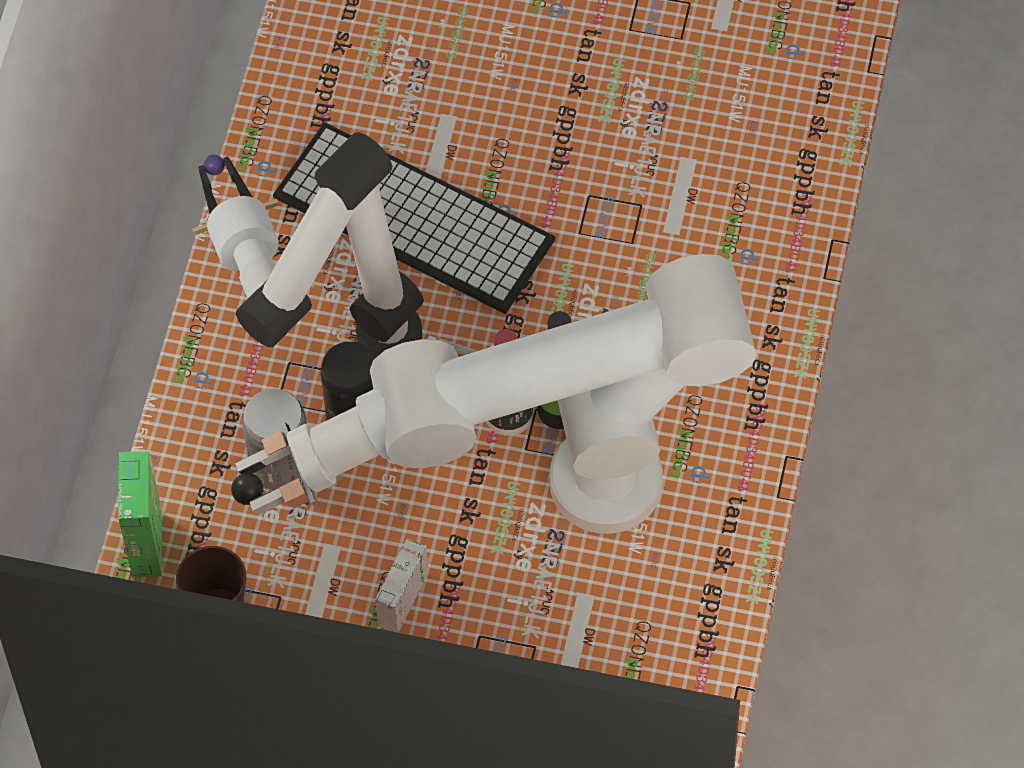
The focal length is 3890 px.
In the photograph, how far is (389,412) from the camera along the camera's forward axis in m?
4.70

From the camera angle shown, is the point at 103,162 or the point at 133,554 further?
the point at 103,162

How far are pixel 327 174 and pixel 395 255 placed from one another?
421 millimetres

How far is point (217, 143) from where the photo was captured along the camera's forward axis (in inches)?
243.47

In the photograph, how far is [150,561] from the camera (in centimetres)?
487.8

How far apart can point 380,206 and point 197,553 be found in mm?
487

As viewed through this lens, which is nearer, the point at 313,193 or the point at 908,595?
the point at 313,193

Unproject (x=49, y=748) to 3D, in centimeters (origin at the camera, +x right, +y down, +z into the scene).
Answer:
(-57.2, 45.0, 481.3)

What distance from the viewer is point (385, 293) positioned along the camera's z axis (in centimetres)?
492.8

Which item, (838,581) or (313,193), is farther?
(838,581)

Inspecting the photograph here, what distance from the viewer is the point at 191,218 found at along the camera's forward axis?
6119mm

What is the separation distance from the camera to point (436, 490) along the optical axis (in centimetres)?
496.8

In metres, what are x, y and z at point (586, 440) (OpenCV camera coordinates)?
(0.091, 0.069, 4.742)

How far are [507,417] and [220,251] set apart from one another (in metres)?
0.42

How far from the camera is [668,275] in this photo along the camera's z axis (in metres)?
4.61

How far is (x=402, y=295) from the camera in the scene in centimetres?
496.4

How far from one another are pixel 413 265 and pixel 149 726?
2.560 feet
